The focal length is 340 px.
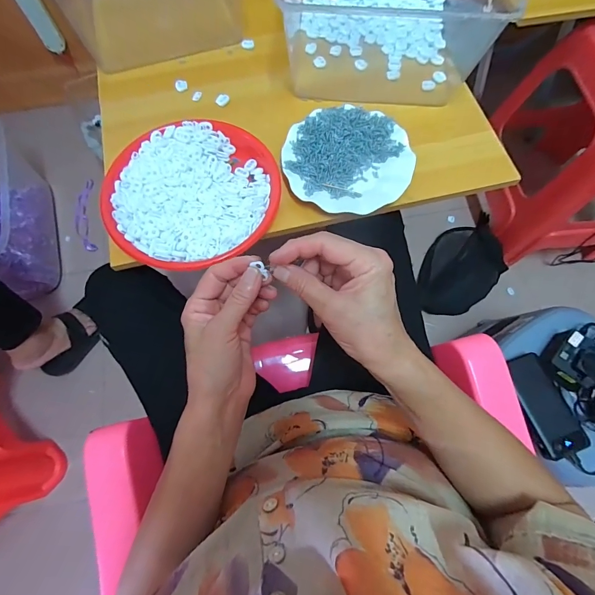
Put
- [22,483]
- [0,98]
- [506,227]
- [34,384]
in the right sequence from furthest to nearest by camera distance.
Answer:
[0,98] → [506,227] → [34,384] → [22,483]

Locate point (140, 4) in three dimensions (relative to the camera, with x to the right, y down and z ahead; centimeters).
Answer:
(-26.4, -49.0, 54.2)

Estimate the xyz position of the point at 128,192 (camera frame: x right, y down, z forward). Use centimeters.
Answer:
(-22.7, -14.1, 44.2)

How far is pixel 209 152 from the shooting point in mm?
478

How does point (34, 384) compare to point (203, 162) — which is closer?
point (203, 162)

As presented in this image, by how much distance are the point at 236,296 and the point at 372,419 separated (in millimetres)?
221

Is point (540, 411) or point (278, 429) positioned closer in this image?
point (278, 429)

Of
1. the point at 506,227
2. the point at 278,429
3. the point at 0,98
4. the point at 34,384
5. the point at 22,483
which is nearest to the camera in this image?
the point at 278,429

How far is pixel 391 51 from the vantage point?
565 millimetres

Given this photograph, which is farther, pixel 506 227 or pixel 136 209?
pixel 506 227

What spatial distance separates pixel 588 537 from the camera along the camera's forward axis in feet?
0.791

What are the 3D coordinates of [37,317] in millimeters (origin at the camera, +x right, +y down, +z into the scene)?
(-581, 42, 732)

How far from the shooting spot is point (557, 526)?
250 mm

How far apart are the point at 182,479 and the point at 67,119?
114.3 cm

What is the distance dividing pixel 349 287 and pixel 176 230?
275 mm

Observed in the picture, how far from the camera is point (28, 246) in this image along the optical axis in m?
0.867

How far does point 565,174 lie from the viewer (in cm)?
72.4

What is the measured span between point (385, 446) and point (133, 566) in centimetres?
25.0

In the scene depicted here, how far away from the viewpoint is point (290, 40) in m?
0.547

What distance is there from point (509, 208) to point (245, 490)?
904 mm

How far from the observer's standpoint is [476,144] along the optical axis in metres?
0.527

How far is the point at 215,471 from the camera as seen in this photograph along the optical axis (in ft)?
0.945

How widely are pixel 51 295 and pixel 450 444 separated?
102.8cm
